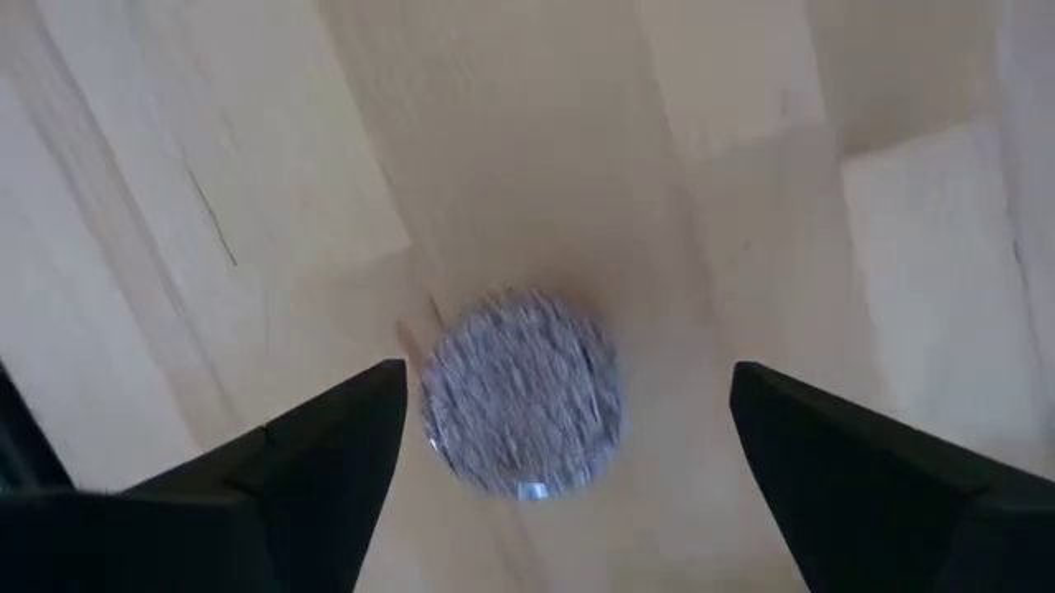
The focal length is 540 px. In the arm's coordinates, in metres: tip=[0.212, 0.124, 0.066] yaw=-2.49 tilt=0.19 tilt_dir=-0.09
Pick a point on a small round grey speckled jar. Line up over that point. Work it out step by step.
Small round grey speckled jar: at (526, 396)
Going straight down, the gripper lands at: (584, 320)
Error right in the image ≈ -0.016 m
Error up in the image ≈ -0.022 m
Image right, in the arm's axes = (cos(yaw), sin(yaw)) = (cos(-2.49), sin(-2.49)) = (-0.795, -0.606)
Image up, in the arm's axes = (-sin(yaw), cos(yaw)) = (0.606, -0.795)
Move = error right × image right + error up × image up = -0.016 × (-0.795, -0.606) + (-0.022) × (0.606, -0.795) = (-0.001, 0.027) m
Target = tip + move = (0.212, 0.124) + (-0.001, 0.027) = (0.211, 0.151) m
Length of the move = √((-0.001)² + 0.027²) = 0.027 m
Lined up before the move (within 0.02 m)? 0.027 ≥ 0.02, so no
